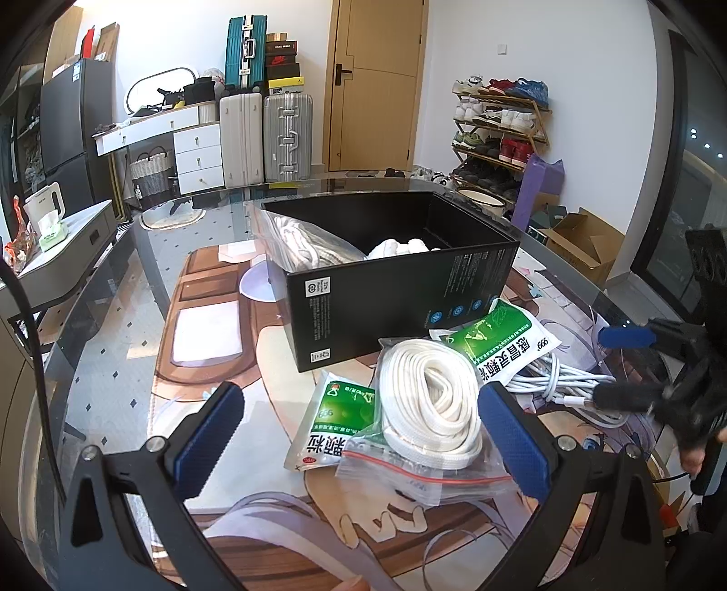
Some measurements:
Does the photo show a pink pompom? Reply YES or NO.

NO.

Which is nearest the camera out of the printed mat at (209, 328) and pixel (197, 144)?

printed mat at (209, 328)

Nearer to camera: pixel (427, 77), or pixel (403, 389)?

pixel (403, 389)

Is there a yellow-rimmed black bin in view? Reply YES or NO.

NO.

depth from camera for pixel (407, 485)
Answer in centimeters.

10.2

